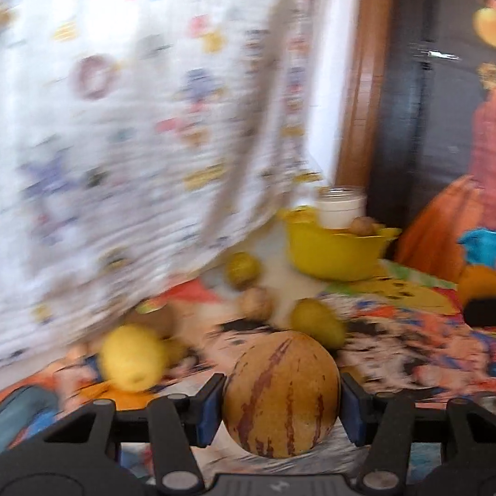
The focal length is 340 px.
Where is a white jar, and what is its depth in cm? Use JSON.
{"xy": [340, 206], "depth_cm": 54.2}
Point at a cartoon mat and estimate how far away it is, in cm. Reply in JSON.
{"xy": [439, 361], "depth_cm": 39.3}
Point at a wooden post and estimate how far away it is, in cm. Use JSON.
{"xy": [363, 89], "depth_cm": 60.8}
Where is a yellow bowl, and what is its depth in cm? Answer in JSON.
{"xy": [338, 253], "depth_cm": 54.3}
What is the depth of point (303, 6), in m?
0.433
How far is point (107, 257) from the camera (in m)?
0.250
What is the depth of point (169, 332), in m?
0.320
